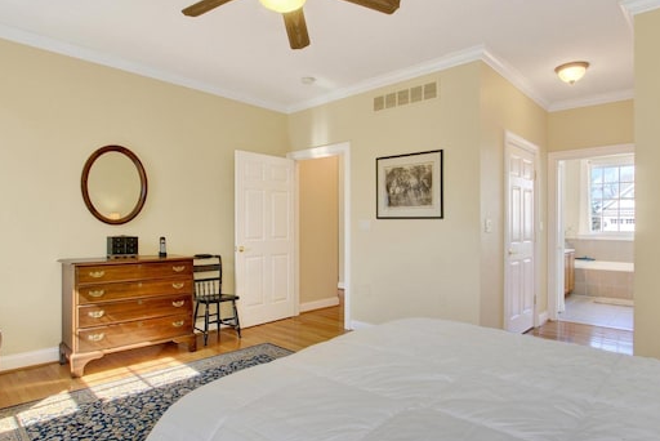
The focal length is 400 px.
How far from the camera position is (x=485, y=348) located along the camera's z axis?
1.73 metres

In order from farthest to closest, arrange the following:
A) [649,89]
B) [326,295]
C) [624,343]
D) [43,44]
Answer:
[326,295] > [624,343] > [43,44] > [649,89]

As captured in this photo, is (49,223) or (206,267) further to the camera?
(206,267)

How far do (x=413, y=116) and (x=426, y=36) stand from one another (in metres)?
0.86

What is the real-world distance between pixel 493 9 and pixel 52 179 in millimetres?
3827

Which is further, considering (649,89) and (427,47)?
(427,47)

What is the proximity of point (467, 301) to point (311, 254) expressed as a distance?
2660mm

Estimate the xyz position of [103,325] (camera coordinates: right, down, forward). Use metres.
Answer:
(-1.86, 0.87, 3.27)

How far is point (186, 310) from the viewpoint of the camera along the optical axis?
380cm

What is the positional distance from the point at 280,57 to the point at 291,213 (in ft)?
6.71

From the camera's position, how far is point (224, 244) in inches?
186

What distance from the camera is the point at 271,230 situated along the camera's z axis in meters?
5.01

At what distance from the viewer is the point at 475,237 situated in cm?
365

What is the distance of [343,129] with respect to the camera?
188 inches

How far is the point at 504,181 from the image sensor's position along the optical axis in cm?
405

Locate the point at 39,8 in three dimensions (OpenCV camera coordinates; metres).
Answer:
(-2.14, -1.56, 2.98)

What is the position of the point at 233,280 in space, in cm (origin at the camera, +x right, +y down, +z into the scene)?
(-115, 72, 477)

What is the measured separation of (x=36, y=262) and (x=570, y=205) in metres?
8.25

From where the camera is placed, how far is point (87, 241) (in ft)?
12.0

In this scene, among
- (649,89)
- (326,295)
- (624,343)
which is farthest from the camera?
(326,295)

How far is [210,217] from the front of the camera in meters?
4.59

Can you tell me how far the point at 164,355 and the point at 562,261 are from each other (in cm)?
498
